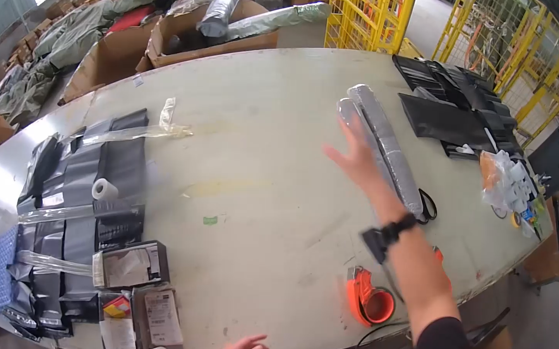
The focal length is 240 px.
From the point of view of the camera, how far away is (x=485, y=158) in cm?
76.8

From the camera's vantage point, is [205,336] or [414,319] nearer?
[414,319]

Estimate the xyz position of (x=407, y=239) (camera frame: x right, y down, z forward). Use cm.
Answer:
(20.8, 9.9, 33.4)

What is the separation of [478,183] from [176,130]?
3.838 feet

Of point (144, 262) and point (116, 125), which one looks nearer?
point (144, 262)

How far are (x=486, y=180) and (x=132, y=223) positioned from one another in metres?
1.302

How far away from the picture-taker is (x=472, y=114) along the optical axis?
92.7 cm

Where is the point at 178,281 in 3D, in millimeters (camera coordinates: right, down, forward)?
(-255, 266, 518)

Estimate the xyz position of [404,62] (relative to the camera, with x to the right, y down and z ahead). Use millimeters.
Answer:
(667, -615, 1047)

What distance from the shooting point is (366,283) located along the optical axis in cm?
48.4

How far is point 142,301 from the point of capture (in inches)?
18.56

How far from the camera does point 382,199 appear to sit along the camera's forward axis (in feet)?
1.213

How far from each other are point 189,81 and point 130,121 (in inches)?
11.51

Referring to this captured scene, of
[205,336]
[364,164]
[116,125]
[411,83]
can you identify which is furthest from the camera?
[411,83]

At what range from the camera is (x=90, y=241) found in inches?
20.75

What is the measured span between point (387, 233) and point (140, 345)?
60.3 centimetres

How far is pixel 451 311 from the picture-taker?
0.240 meters

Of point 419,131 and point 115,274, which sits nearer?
point 115,274

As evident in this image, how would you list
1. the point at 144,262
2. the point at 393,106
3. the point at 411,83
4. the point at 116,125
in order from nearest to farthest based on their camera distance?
the point at 144,262 < the point at 116,125 < the point at 393,106 < the point at 411,83

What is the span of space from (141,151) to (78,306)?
0.553m

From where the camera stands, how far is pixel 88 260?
50.8 centimetres

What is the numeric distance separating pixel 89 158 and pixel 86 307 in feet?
1.665

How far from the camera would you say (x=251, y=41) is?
108.9 cm
